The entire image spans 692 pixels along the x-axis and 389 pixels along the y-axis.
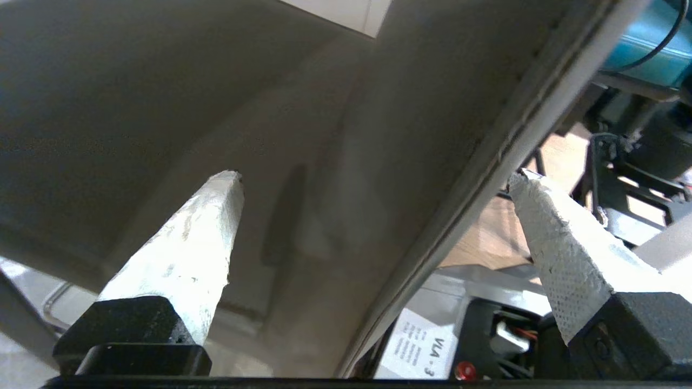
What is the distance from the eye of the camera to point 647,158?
0.70m

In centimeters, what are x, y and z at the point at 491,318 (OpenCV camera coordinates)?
(24.8, 20.7, 60.8)

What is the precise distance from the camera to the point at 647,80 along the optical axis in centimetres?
59.8

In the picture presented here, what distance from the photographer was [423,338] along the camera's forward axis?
22.08 inches

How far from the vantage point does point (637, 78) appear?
593 mm

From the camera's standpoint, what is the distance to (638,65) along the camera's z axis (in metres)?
0.58

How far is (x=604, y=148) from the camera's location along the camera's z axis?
29.21 inches

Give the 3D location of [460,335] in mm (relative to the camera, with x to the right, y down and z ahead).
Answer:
(185, 225, 576)

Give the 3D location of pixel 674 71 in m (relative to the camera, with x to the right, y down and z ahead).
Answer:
(0.552, -0.217, 0.590)

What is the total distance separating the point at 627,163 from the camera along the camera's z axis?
2.373 feet

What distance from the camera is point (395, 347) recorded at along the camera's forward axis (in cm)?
54.4

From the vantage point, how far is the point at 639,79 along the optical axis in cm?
59.4
